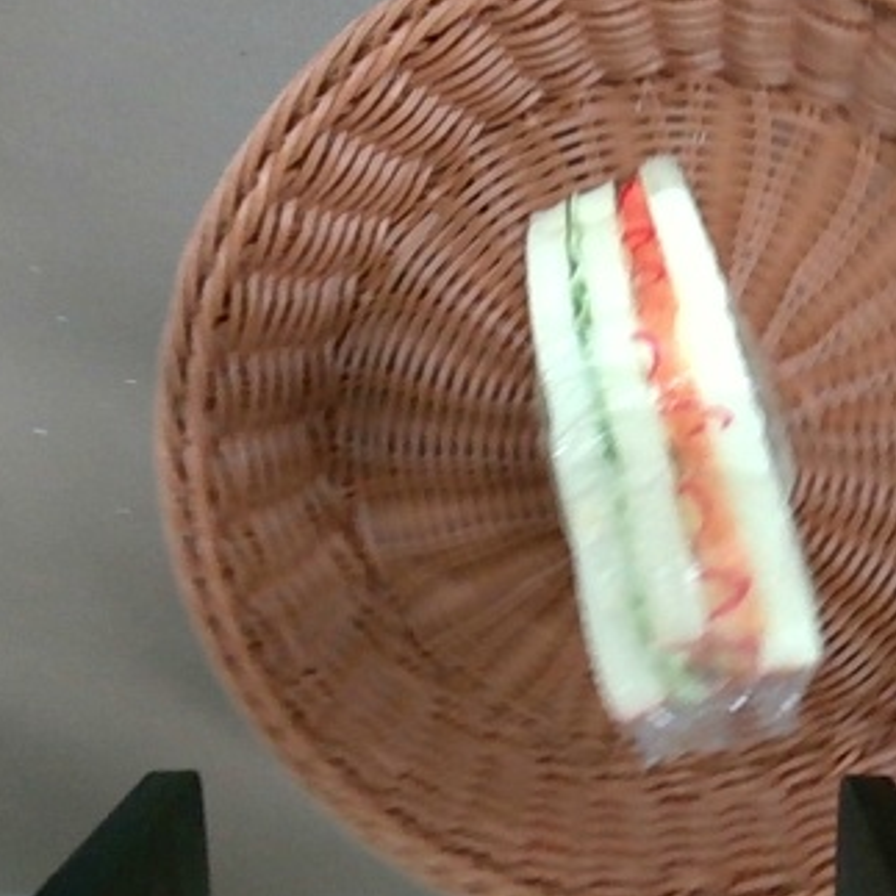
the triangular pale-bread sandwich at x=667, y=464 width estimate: 5 centimeters
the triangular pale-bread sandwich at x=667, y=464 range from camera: 24 centimeters
